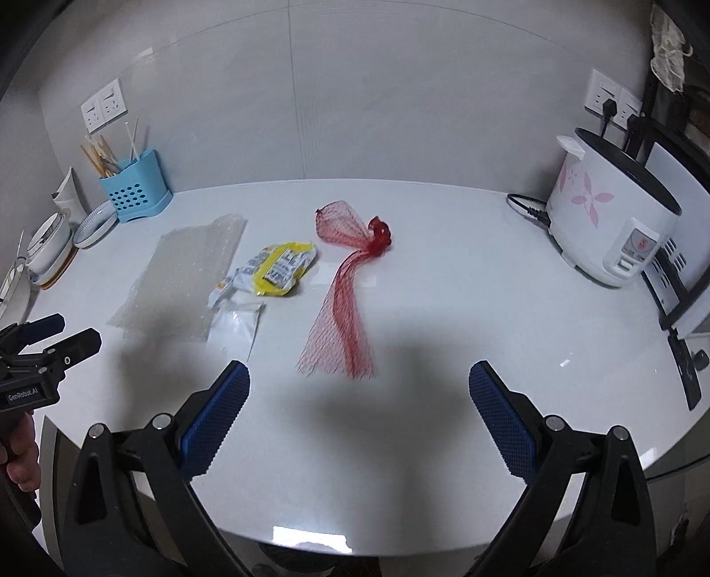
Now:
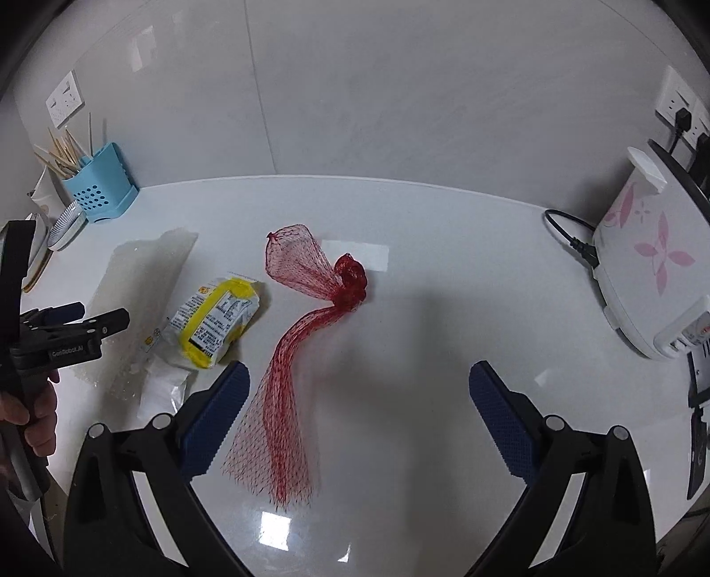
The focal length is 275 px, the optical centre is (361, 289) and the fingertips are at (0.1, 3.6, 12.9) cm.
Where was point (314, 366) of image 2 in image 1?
[361, 288]
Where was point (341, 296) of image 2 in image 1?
[374, 244]
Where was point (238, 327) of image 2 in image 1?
[301, 269]
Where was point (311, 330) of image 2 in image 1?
[357, 263]
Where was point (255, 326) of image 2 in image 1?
[312, 269]
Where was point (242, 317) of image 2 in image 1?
[304, 262]
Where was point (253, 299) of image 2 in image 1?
[311, 250]
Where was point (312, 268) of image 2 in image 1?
[351, 229]
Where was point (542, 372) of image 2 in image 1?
[525, 299]
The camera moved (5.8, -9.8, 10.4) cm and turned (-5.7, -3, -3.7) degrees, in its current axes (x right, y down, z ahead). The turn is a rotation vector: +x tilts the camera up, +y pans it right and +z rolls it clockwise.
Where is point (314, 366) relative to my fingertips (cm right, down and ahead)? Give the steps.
Same point in image 1: (361, 288)
Lens distortion: small
Corrected for the turn = (361, 288) rotated by (5.7, 3, 3.7) degrees = (376, 261)
Shift in y = 261 - 366 = -105 px
Pixels from centre = 261 - 289 = -28 px
Depth = (focal length * move down - pixels from centre * move ahead) / shift = (275 * (-9.8) - (-28) * 10.4) / (-105) = (-2695 - (-291.2)) / (-105) = -2403.8 / (-105) = 22.9 cm
Right of the camera ≈ -4.1 cm
Down from the camera ≈ 6.7 cm
Offset = (right, down, depth) - fingertips = (-4.1, 6.7, 22.9) - (0.1, 3.6, 12.9) = (-4.2, 3.1, 10.0) cm
Between the fingers? no
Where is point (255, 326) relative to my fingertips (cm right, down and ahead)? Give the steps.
Same point in image 1: (312, 269)
Lens distortion: small
Corrected for the turn = (312, 269) rotated by (5.7, 3, 3.7) degrees = (328, 239)
Shift in y = 239 - 326 = -87 px
Pixels from centre = 239 - 289 = -50 px
Depth = (focal length * move down - pixels from centre * move ahead) / shift = (275 * (-9.8) - (-50) * 10.4) / (-87) = (-2695 - (-520)) / (-87) = -2175 / (-87) = 25.0 cm
Right of the camera ≈ -10.3 cm
Down from the camera ≈ 3.6 cm
Offset = (right, down, depth) - fingertips = (-10.3, 3.6, 25.0) - (0.1, 3.6, 12.9) = (-10.4, 0.0, 12.1) cm
Between the fingers? no
